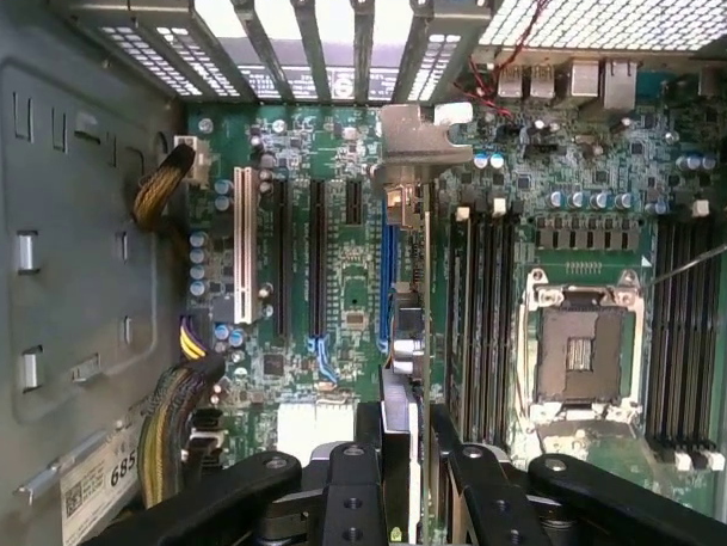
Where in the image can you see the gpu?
(406, 318)

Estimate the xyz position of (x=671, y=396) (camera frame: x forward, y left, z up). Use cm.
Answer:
(27.7, -18.5, -7.4)

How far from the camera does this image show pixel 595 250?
27.4cm

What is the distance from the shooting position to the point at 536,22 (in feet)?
0.66

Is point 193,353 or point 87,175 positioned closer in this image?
point 87,175

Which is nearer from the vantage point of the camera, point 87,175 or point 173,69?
point 87,175

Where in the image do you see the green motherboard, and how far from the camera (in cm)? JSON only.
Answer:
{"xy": [345, 293], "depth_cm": 27.4}

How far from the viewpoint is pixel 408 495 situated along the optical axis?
0.13 metres

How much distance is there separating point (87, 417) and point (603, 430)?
27.3 cm

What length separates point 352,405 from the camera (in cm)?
27.8

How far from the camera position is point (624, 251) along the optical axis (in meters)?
0.28

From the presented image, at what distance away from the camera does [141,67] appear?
0.679ft

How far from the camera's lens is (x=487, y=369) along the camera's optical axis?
274 mm

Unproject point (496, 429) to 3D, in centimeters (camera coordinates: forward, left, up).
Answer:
(27.6, -7.8, -9.3)

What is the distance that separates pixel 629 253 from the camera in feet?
0.90

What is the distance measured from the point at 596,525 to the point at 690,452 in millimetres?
241

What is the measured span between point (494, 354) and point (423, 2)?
19.1 centimetres

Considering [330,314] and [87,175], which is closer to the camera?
[87,175]

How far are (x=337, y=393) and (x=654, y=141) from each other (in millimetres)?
237
